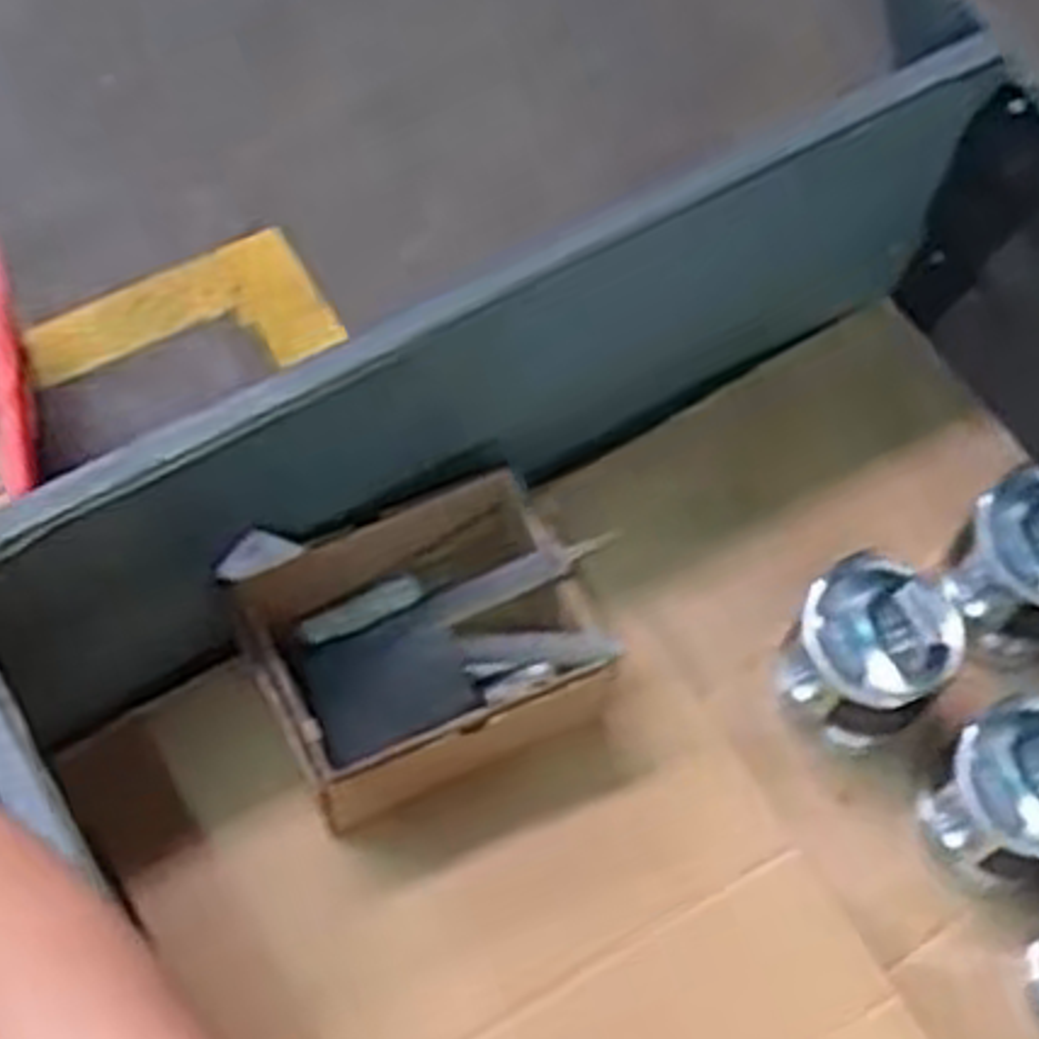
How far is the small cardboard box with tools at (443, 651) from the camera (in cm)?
99.9
